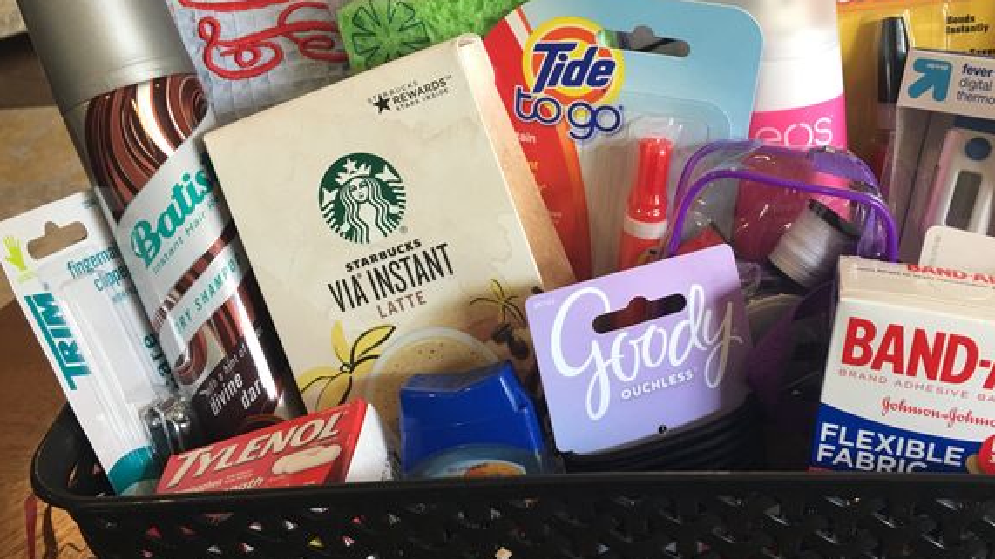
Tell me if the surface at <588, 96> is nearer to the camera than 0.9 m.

yep

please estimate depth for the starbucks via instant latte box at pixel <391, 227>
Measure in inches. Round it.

20

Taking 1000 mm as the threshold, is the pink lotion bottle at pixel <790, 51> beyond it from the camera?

nope

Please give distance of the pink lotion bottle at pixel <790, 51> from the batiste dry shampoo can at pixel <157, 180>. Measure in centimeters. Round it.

24

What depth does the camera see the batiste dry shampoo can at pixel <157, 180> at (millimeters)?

492

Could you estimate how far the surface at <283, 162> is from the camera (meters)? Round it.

0.50

